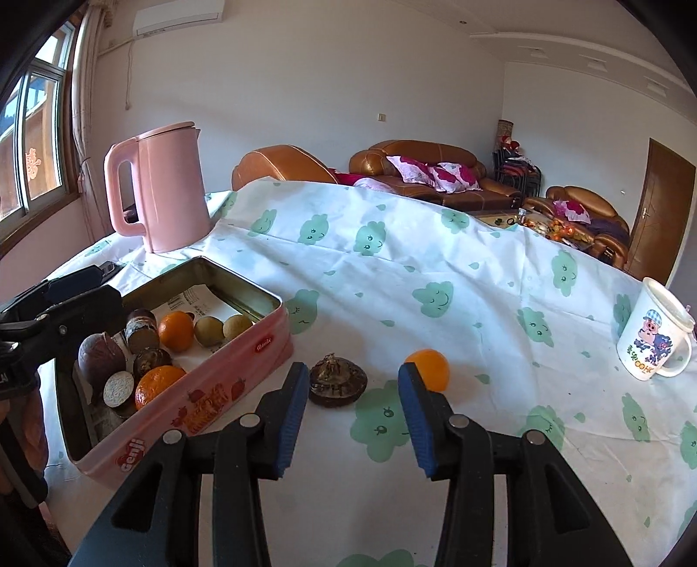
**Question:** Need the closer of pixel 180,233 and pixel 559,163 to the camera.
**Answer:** Pixel 180,233.

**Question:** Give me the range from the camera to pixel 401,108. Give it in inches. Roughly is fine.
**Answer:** Approximately 96 inches.

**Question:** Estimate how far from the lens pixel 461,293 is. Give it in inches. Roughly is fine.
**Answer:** Approximately 11 inches.

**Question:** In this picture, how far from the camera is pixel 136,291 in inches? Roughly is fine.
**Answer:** Approximately 8 inches.

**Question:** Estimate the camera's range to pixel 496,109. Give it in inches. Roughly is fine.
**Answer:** Approximately 120 inches.

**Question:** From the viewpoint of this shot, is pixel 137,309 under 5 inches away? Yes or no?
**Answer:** No.

